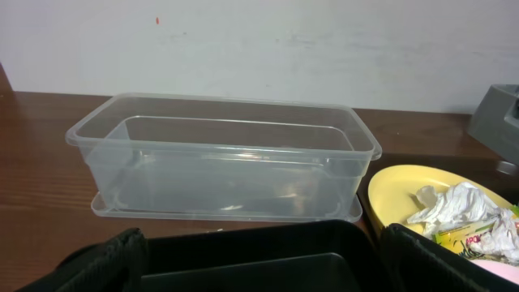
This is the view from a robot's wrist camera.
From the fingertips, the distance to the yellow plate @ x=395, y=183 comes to 334 mm.
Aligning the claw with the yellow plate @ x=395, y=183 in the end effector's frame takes 189 mm to the right and 138 mm down.
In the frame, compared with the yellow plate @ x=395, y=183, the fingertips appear lower.
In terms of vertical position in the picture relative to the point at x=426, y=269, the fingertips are further up.
